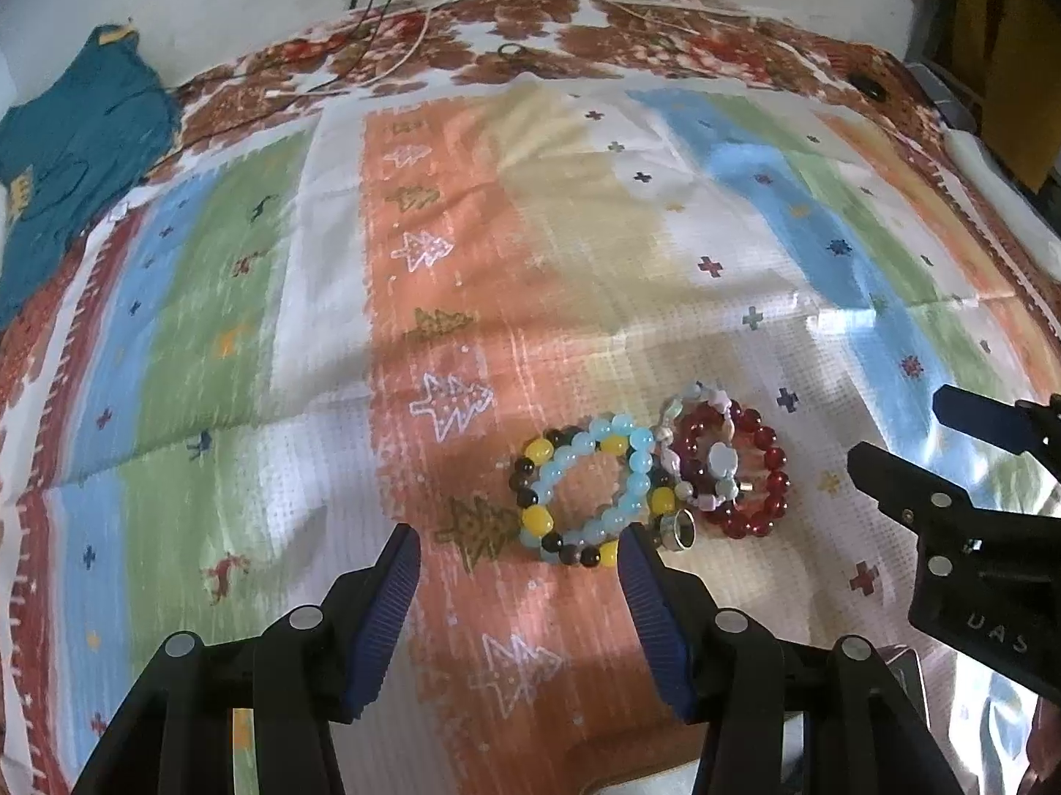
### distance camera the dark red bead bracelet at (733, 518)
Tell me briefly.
20.6 cm from the camera.

